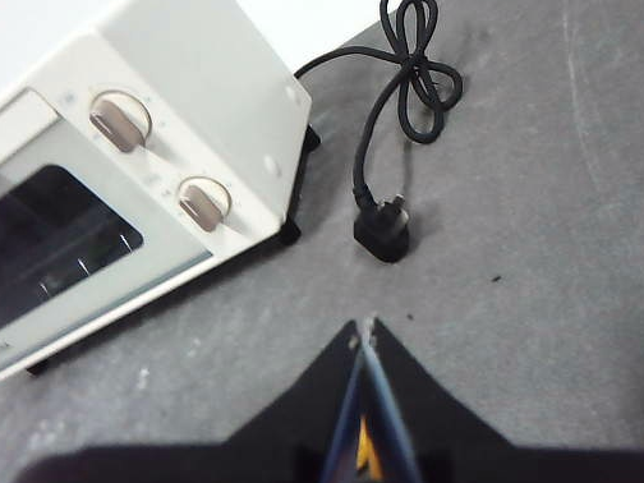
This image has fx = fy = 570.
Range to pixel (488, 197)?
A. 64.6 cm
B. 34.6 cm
B
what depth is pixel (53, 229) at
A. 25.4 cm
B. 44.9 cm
B
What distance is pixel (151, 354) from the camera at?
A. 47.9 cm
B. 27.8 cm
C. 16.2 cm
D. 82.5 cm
A
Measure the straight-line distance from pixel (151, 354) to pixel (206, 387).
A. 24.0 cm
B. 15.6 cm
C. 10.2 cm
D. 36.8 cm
C
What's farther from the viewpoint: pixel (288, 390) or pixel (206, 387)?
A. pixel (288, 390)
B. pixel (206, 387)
B
